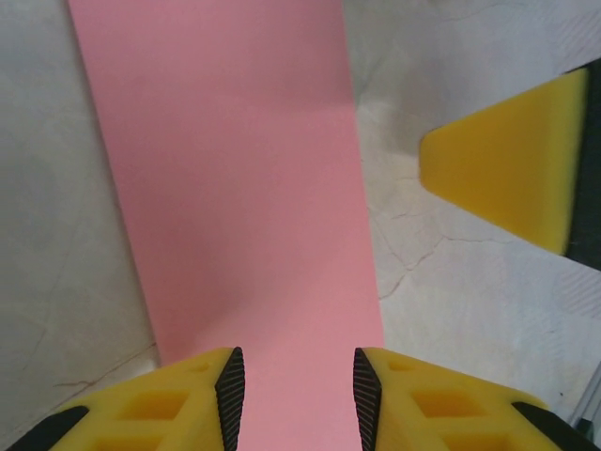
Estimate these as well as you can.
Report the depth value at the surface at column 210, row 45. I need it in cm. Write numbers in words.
Eleven centimetres.
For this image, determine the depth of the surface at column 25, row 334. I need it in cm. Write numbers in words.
Eight centimetres.
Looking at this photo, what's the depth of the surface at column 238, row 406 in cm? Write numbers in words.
Nine centimetres.
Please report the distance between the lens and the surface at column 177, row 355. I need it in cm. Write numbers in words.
Ten centimetres.
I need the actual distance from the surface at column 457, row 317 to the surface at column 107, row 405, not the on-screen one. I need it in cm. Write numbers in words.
Nineteen centimetres.
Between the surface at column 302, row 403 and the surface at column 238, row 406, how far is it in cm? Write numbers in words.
Six centimetres.
